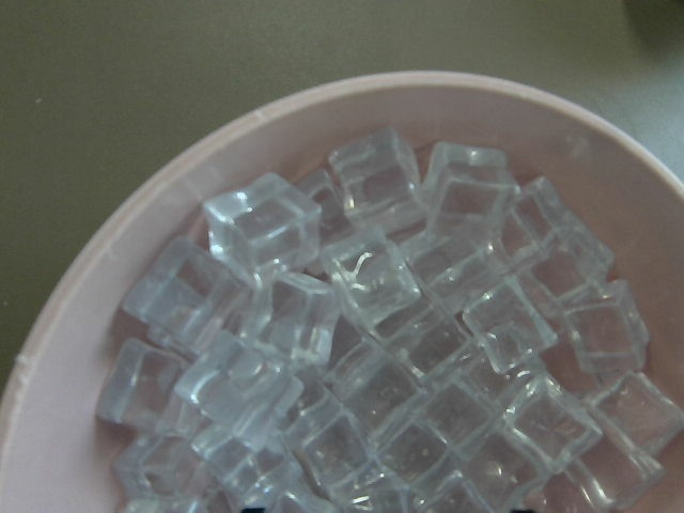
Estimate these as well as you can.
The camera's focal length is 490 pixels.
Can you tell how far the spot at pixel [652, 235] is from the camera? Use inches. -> The spot at pixel [652, 235] sits about 6.0 in away.
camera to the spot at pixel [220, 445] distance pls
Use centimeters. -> Approximately 14.2 cm.
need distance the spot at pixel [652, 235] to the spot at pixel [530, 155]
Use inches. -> Just about 1.8 in.
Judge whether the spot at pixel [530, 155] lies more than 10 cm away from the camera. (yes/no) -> Yes.
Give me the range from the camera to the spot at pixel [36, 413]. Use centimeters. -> I'd estimate 10.3 cm.
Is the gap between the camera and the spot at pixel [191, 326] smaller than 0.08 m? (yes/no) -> No.
